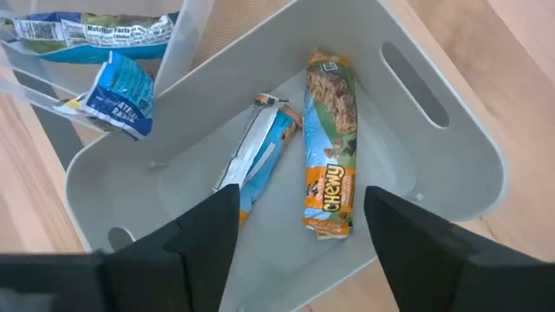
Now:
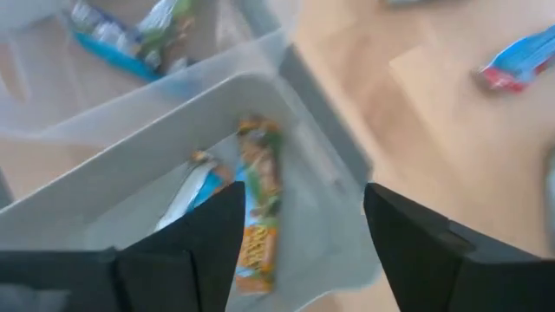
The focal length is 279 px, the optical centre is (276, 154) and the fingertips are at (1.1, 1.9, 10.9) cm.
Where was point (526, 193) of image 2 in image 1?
out of view
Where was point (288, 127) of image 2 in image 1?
[360, 61]
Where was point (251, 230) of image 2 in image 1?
[325, 172]
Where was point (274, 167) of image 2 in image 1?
[348, 104]
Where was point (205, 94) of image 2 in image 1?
[276, 15]
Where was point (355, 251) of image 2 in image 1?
[443, 188]
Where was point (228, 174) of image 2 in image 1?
[296, 116]
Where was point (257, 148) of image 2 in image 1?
[329, 84]
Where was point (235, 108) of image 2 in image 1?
[304, 42]
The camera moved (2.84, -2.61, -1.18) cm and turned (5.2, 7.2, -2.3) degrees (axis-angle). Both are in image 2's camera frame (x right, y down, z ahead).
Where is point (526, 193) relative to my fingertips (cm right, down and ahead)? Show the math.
Same point in image 1: out of view, so can't triangulate
Depth by eye ≈ 23.4 cm
Right of the camera ≈ 21.4 cm
Down from the camera ≈ 3.4 cm
From the fingertips = (right, down, depth) − fingertips = (21.4, 3.4, 23.4) − (1.1, 1.9, 10.9) = (20.3, 1.5, 12.5) cm
Between the fingers? no
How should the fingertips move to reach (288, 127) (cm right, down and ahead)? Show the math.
Same point in image 1: (360, 61)
Lens distortion: small
With the camera's turn undone = (360, 61) rotated by (-5.2, -7.2, 2.3) degrees = (324, 93)
Shift in x = 324 − 288 = 36 px
Pixels from centre = 324 − 276 = 48 px
Depth = (focal length × move right − pixels from centre × move ahead) / shift = (279 × 2.84 − 48 × (-1.18)) / 36 = (792.36 − (-56.64)) / 36 = 849 / 36 = 23.6 cm
Right of the camera = (x − centre x) × depth / focal length = (288 − 276) × 23.6 / 279 = 1.0 cm
Down from the camera = (y − centre y) × depth / focal length = (127 − 154) × 23.6 / 279 = -2.3 cm
From the fingertips = (right, down, depth) − fingertips = (1.0, -2.3, 23.6) − (1.1, 1.9, 10.9) = (-0.1, -4.2, 12.7) cm
Between the fingers? no
